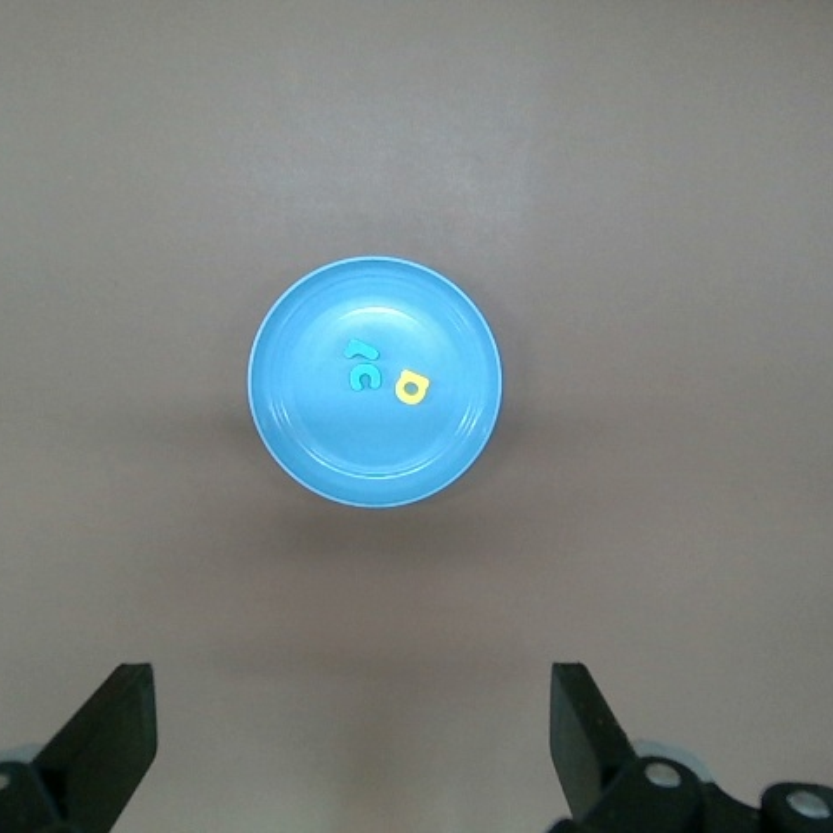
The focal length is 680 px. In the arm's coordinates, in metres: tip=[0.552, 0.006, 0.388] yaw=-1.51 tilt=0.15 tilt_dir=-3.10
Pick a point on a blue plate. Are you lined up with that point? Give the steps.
Blue plate: at (375, 360)
Spot straight below the gripper: (385, 387)
Error right in the image ≈ -0.008 m
Error up in the image ≈ 0.023 m
Image right, in the arm's axes = (cos(yaw), sin(yaw)) = (cos(-1.51), sin(-1.51)) = (0.061, -0.998)
Image up, in the arm's axes = (-sin(yaw), cos(yaw)) = (0.998, 0.061)
Move = error right × image right + error up × image up = -0.008 × (0.061, -0.998) + 0.023 × (0.998, 0.061) = (0.022, 0.009) m
Target = tip + move = (0.552, 0.006) + (0.022, 0.009) = (0.574, 0.015) m
Length of the move = √(0.022² + 0.009²) = 0.024 m
Lined up (within 0.02 m)? 0.024 ≥ 0.02, so no
